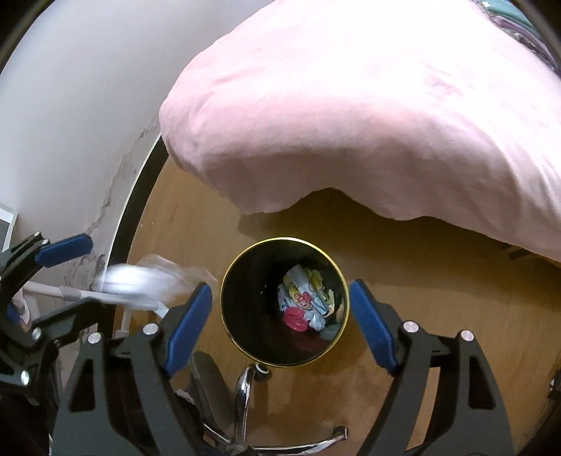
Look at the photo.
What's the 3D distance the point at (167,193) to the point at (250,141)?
0.780 metres

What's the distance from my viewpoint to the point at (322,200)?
0.644 metres

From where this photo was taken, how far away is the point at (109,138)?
0.645 metres

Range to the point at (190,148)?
0.343 metres

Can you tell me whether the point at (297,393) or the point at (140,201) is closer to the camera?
the point at (297,393)

